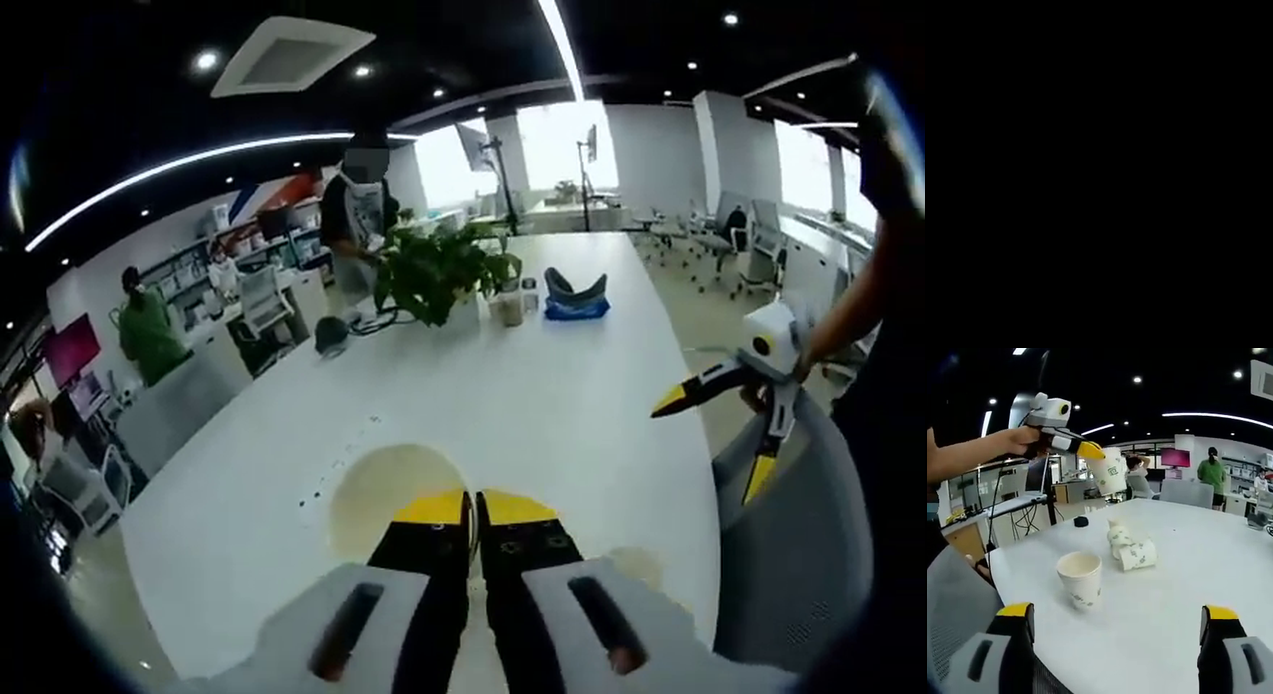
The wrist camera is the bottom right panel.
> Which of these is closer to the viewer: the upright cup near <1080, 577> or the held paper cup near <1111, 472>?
The upright cup, I think.
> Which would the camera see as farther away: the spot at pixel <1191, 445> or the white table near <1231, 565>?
The spot at pixel <1191, 445> is farther.
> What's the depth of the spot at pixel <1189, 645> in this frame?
Around 13.7cm.
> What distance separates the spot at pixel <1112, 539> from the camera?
The spot at pixel <1112, 539> sits about 40.5cm away.
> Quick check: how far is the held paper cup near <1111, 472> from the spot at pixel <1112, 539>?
My estimate is 19.2cm.
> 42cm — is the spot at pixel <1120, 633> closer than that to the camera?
Yes.
